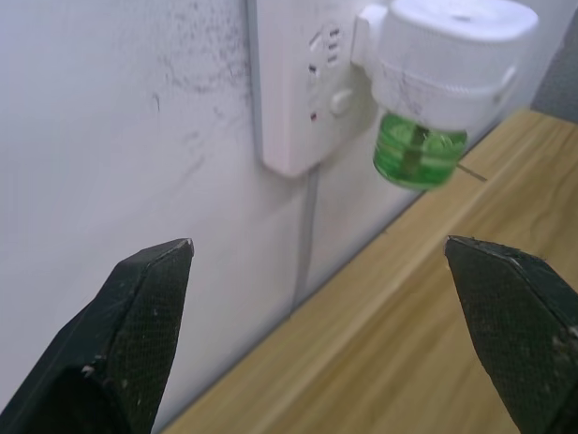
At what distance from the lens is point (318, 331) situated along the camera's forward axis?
33.6 centimetres

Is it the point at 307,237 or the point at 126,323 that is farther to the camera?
the point at 307,237

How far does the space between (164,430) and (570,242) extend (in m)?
0.442

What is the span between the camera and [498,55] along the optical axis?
0.460ft

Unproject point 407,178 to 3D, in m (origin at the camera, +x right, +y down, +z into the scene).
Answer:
(0.064, -0.021, 0.199)

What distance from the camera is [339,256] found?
15.24 inches

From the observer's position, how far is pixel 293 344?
1.078 feet

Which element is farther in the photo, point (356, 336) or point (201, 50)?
point (356, 336)

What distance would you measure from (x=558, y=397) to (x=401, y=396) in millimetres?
263

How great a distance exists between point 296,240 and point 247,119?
5.17 inches

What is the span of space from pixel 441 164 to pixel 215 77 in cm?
12.4

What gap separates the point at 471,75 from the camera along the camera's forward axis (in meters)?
0.145

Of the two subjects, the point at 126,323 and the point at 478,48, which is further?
the point at 478,48

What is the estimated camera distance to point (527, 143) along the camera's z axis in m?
0.529

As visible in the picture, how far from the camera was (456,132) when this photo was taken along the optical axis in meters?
0.172

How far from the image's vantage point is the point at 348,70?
20.6 centimetres

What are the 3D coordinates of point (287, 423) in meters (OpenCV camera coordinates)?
(-0.002, 0.161, 0.285)
